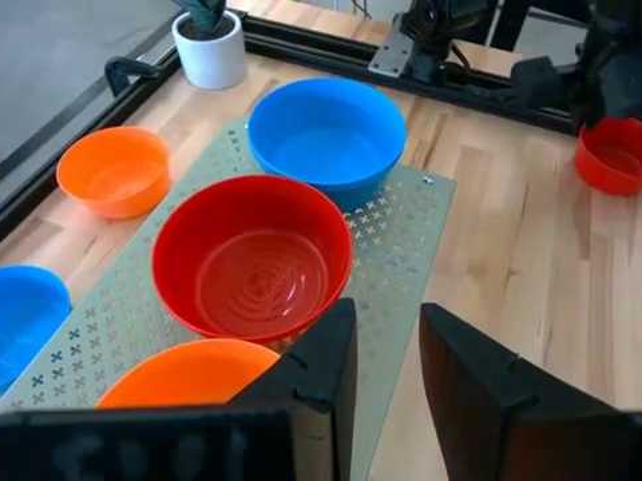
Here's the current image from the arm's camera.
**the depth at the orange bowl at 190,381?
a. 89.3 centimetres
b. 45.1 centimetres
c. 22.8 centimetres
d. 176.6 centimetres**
c

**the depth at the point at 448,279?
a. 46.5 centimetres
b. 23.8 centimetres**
a

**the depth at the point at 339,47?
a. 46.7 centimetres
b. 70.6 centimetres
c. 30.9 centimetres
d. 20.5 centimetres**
b

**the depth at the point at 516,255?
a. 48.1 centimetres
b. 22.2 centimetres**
a

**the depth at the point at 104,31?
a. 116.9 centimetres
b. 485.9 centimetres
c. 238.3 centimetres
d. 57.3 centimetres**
c

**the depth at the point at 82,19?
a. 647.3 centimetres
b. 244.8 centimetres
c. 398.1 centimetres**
b

